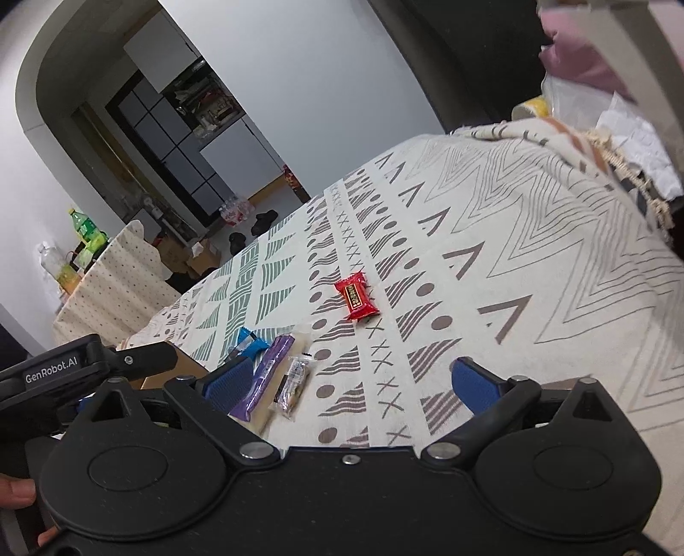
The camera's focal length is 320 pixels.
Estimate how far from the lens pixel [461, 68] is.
Close to 446 millimeters.
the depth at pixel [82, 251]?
Looks like 876 millimeters.
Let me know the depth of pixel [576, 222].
Depth: 203 millimeters.
